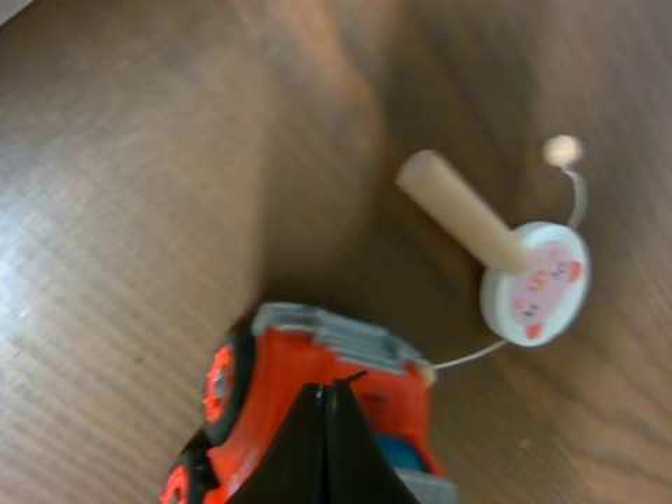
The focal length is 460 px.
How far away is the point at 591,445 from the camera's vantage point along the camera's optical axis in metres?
0.231

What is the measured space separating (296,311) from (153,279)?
0.044 metres

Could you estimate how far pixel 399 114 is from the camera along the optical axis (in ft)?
0.501

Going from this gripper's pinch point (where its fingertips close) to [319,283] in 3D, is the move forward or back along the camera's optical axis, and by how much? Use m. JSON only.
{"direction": "forward", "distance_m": 0.061}

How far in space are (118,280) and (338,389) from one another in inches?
3.20

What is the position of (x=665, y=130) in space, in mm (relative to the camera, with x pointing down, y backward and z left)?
(-53, -201, -144)

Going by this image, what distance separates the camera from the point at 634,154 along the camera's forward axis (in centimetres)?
19.7

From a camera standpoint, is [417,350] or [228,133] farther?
[417,350]

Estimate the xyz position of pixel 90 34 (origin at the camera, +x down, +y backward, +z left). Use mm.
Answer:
(-57, -116, 64)

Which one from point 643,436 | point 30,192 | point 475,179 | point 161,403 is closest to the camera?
point 30,192

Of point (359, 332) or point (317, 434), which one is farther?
point (359, 332)

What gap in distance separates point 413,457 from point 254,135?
101 millimetres

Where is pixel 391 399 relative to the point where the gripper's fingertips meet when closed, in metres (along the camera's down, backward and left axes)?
(0.006, -0.029, -0.018)

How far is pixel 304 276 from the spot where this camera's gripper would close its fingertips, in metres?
0.064

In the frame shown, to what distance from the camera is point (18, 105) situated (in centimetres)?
11.3

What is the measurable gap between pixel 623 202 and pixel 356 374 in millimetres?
155

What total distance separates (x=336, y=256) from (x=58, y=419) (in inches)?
3.93

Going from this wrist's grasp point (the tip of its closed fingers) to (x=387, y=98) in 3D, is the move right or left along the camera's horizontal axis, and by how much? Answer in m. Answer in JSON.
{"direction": "right", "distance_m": 0.020}

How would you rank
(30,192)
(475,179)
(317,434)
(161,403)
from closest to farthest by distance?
(317,434) < (30,192) < (161,403) < (475,179)

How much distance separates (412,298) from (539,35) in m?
0.107

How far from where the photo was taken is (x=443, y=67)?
6.10 inches

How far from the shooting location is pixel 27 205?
0.390 ft

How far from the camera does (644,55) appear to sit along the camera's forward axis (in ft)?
0.614

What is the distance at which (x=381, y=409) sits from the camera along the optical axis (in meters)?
0.121

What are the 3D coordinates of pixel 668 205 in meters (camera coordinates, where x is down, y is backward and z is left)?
(-0.022, -0.213, -0.153)

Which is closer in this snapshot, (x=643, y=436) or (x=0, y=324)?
(x=0, y=324)

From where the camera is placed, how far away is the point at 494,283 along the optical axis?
0.172 meters
